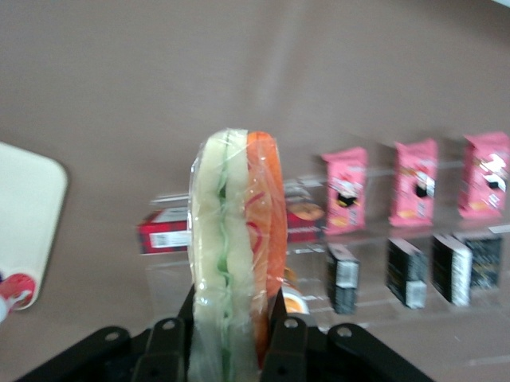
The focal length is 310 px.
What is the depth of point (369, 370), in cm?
8.6
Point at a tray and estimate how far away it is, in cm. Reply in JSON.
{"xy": [28, 211], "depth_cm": 49.4}
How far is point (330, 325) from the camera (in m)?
0.448
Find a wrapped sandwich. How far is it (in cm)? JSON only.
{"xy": [237, 251], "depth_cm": 12.9}
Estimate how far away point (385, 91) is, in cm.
47.9
